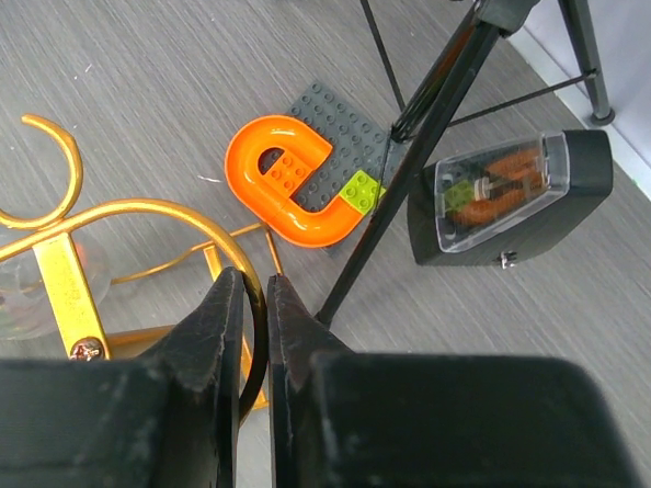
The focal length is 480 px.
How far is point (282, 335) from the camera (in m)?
0.092
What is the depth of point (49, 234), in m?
0.144
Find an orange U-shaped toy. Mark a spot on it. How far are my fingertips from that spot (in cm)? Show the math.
Where the fingertips would meet: at (255, 280), depth: about 14.9 cm
Orange U-shaped toy: at (309, 229), depth: about 43.9 cm
Ahead = object depth - fingertip depth = 43.9 - 14.9 = 29.0 cm
Right of the fingertips: about 4.4 cm
Down from the fingertips: about -1.4 cm
Total distance = sqrt(ahead^2 + right^2 + down^2) = sqrt(29.0^2 + 4.4^2 + (-1.4)^2) = 29.4 cm
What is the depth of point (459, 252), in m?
0.387
